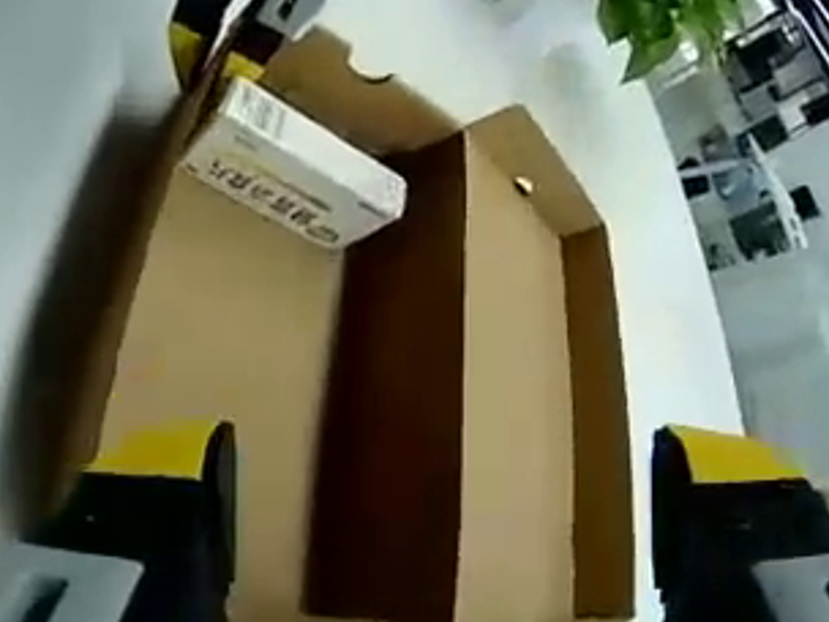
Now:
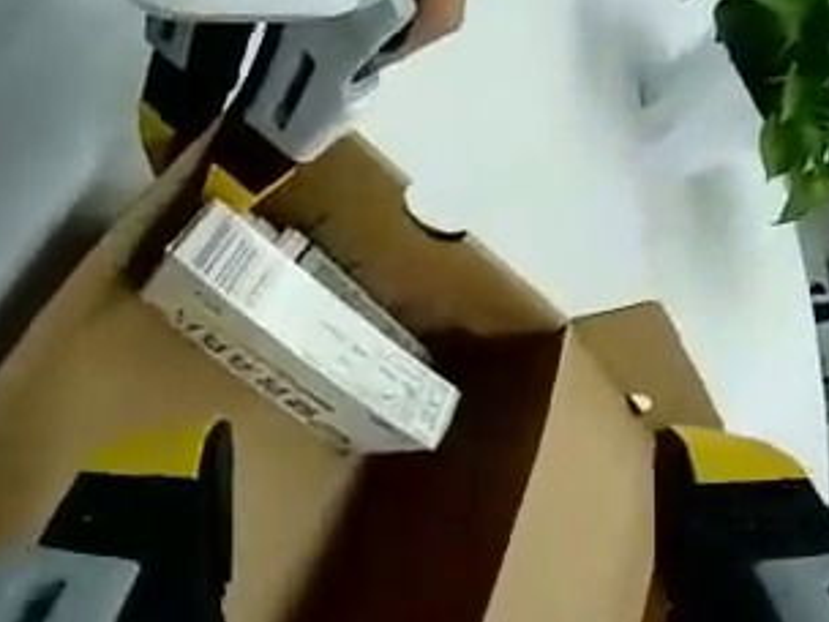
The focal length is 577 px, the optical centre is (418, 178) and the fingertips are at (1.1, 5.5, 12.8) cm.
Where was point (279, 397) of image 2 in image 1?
[286, 214]
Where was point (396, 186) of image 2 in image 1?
[343, 53]
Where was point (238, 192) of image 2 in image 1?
[252, 68]
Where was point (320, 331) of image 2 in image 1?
[313, 143]
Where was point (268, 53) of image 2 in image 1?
out of view
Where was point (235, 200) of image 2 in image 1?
[251, 74]
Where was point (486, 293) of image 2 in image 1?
[409, 117]
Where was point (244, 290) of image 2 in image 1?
[271, 129]
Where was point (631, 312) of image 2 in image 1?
[505, 114]
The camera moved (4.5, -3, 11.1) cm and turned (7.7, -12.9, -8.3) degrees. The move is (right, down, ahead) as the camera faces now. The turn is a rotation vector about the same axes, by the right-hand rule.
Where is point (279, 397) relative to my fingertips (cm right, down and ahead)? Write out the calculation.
Same point in image 1: (286, 214)
Lens distortion: large, but it mostly cancels out here
Without the rotation = (286, 214) rotated by (-7.7, 12.9, 8.3) degrees = (408, 281)
Shift in x = 408 - 279 = 129 px
Pixels from centre = 408 - 418 = -10 px
Depth = (focal length × move right - pixels from centre × move ahead) / shift = (577 × 4.5 - (-10) × 11.1) / 129 = (2596.5 - (-111)) / 129 = 2707.5 / 129 = 21.0 cm
Right of the camera ≈ -5.5 cm
Down from the camera ≈ 8.6 cm
From the fingertips = (right, down, depth) - fingertips = (-5.5, 8.6, 21.0) - (1.1, 5.5, 12.8) = (-6.6, 3.1, 8.2) cm
Is that point where the fingertips would close? no
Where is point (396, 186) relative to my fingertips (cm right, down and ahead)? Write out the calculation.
Same point in image 1: (343, 53)
Lens distortion: small
Without the rotation = (343, 53) rotated by (-7.7, 12.9, 8.3) degrees = (486, 133)
Shift in x = 486 - 396 = 90 px
Pixels from centre = 486 - 418 = 68 px
Depth = (focal length × move right - pixels from centre × move ahead) / shift = (577 × 4.5 - 68 × 11.1) / 90 = (2596.5 - 754.8) / 90 = 1841.7 / 90 = 20.5 cm
Right of the camera = (x - centre x) × depth / focal length = (396 - 418) × 20.5 / 577 = -0.8 cm
Down from the camera = (y - centre y) × depth / focal length = (186 - 178) × 20.5 / 577 = 0.3 cm
From the fingertips = (right, down, depth) - fingertips = (-0.8, 0.3, 20.5) - (1.1, 5.5, 12.8) = (-1.9, -5.2, 7.7) cm
Is that point where the fingertips would close? no
